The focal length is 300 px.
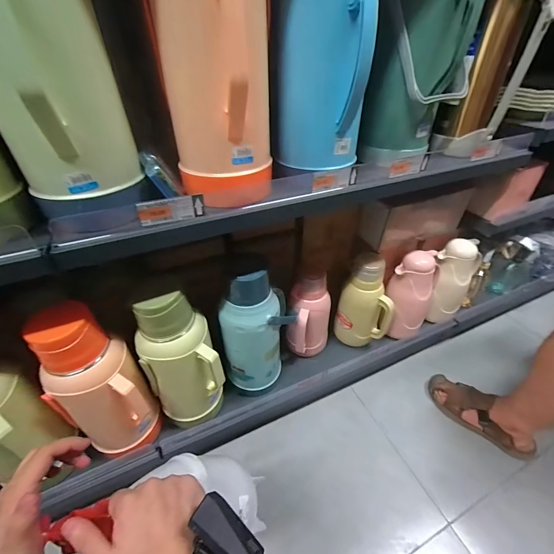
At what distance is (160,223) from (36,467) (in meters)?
0.310

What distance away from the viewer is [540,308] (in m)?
1.230

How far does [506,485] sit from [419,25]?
1012 mm

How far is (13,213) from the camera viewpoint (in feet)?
1.377

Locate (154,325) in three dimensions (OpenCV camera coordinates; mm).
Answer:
(-217, 86, 529)

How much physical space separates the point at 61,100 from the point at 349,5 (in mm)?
371

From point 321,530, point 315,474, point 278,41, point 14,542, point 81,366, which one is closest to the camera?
point 14,542

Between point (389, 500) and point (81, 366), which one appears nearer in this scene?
point (81, 366)

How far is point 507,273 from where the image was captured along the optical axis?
104.5cm

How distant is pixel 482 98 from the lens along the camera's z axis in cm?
61.5

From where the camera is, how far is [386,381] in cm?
96.6

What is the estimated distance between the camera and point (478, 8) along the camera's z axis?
44.8 cm

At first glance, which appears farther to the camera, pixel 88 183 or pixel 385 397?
pixel 385 397

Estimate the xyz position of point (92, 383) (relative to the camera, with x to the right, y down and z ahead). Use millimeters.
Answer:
(-325, 188, 523)

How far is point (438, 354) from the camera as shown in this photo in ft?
3.328

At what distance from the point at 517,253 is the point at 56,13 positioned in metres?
1.230

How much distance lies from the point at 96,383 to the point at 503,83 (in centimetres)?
96.8

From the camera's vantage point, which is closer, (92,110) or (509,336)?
(92,110)

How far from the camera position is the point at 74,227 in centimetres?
40.5

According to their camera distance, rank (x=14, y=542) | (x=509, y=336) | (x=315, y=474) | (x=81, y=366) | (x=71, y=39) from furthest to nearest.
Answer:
(x=509, y=336) → (x=315, y=474) → (x=81, y=366) → (x=71, y=39) → (x=14, y=542)

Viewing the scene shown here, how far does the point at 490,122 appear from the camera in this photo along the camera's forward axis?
0.616 m

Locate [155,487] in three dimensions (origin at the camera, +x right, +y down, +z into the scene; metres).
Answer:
(-0.124, 0.216, 0.304)

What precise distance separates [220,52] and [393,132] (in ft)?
1.296
